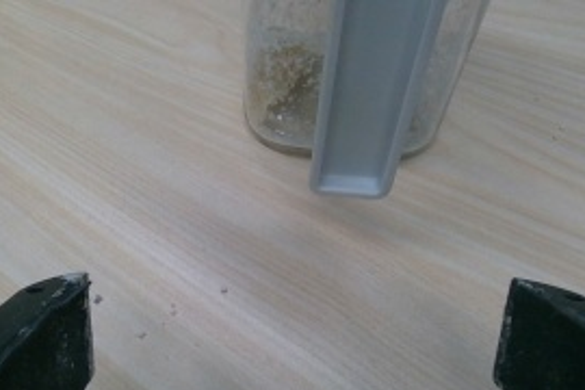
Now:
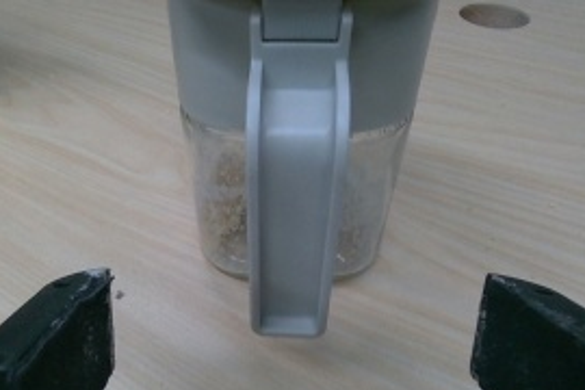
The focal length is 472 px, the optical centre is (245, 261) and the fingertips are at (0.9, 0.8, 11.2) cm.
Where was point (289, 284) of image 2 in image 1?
[356, 142]
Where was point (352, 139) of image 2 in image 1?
out of view
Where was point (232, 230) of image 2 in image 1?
[281, 99]
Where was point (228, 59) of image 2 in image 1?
out of view
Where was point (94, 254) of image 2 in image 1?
[129, 123]
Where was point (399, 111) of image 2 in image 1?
out of view
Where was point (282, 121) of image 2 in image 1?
out of view
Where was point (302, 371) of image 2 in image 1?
[353, 245]
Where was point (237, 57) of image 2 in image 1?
out of view
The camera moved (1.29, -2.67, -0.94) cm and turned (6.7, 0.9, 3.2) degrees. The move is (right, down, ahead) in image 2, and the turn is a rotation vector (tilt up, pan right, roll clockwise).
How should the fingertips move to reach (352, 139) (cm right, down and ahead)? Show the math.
Same point in image 1: out of view, so can't triangulate
Depth by eye ≈ 13.6 cm
Right of the camera = (x - centre x) × depth / focal length = (352 - 245) × 13.6 / 472 = 3.1 cm
Down from the camera = (y - centre y) × depth / focal length = (139 - 261) × 13.6 / 472 = -3.5 cm
Offset = (right, down, depth) - fingertips = (3.1, -3.5, 13.6) - (0.9, 0.8, 11.2) = (2.2, -4.3, 2.4) cm
Between the fingers? no
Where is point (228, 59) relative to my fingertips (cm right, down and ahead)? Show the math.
Same point in image 1: out of view, so can't triangulate
Depth by eye ≈ 11.9 cm
Right of the camera = (x - centre x) × depth / focal length = (228 - 245) × 11.9 / 472 = -0.4 cm
Down from the camera = (y - centre y) × depth / focal length = (59 - 261) × 11.9 / 472 = -5.1 cm
Offset = (right, down, depth) - fingertips = (-0.4, -5.1, 11.9) - (0.9, 0.8, 11.2) = (-1.3, -5.9, 0.7) cm
Between the fingers? no
